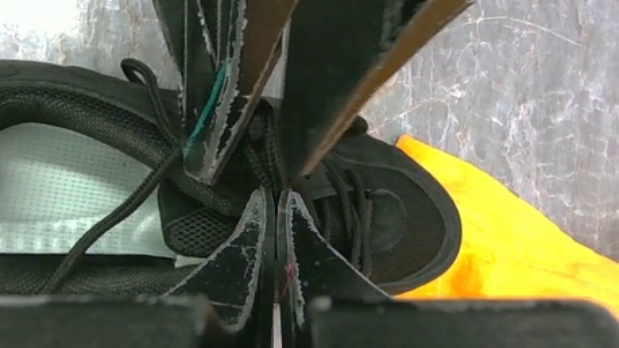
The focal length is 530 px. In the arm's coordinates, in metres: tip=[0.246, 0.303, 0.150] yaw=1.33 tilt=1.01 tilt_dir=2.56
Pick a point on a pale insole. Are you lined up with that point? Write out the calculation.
Pale insole: at (18, 189)
Where the gripper would land if lowered straight down: (153, 192)
Gap right in the picture ≈ -0.064 m
Gap up in the picture ≈ 0.005 m
Picture right, in the arm's axes = (cos(yaw), sin(yaw)) = (cos(1.33), sin(1.33)) = (0.238, 0.971)
Picture up, in the arm's axes = (-sin(yaw), cos(yaw)) = (-0.971, 0.238)
Move = gap right · picture right + gap up · picture up = -0.064 · (0.238, 0.971) + 0.005 · (-0.971, 0.238) = (-0.020, -0.061) m
New position = tip + move = (0.246, 0.303) + (-0.020, -0.061) = (0.226, 0.242) m
Distance to move = √((-0.020)² + (-0.061)²) = 0.064 m
Lined up (within 0.02 m)? 0.064 ≥ 0.02, so no
